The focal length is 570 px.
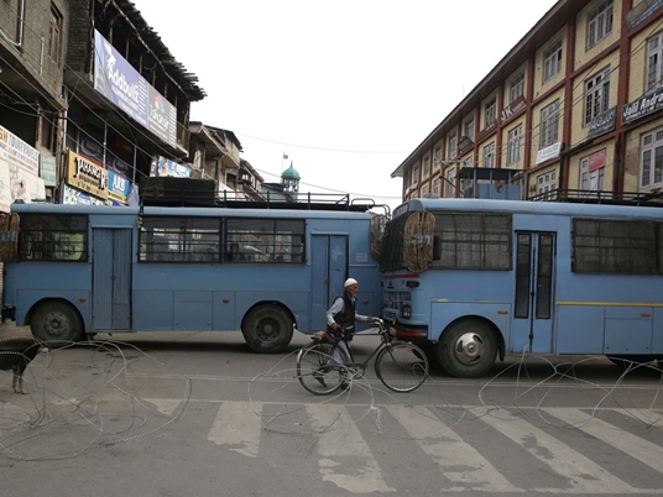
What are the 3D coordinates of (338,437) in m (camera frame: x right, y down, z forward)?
(0.08, 2.01, 6.04)

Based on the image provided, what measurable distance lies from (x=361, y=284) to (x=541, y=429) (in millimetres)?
5875

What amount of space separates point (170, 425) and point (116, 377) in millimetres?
3238

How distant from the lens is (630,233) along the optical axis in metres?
9.72

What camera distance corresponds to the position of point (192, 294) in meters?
11.9

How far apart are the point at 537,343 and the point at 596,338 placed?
1.11 metres

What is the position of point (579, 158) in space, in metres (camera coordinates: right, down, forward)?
(10.63, -3.84, 23.84)

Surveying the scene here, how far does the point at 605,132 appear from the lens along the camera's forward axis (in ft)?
69.5

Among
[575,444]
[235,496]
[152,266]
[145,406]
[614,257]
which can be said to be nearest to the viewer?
[235,496]

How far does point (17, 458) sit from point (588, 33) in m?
25.2

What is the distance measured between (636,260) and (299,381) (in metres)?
6.20

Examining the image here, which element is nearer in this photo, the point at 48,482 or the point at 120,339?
the point at 48,482

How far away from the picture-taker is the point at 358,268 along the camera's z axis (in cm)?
1198

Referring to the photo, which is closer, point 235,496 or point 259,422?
point 235,496

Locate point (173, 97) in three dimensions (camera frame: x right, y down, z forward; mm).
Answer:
(-8246, -7947, 30238)

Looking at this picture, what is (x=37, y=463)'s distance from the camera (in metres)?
5.11

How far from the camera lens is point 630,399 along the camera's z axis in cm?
841

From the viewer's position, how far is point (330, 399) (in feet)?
25.7

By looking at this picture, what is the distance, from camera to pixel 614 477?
4861 millimetres

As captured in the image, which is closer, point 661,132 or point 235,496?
point 235,496

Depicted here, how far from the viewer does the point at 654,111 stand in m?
18.1

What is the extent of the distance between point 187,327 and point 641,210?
9032mm

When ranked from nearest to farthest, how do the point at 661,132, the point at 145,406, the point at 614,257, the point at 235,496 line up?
the point at 235,496 < the point at 145,406 < the point at 614,257 < the point at 661,132
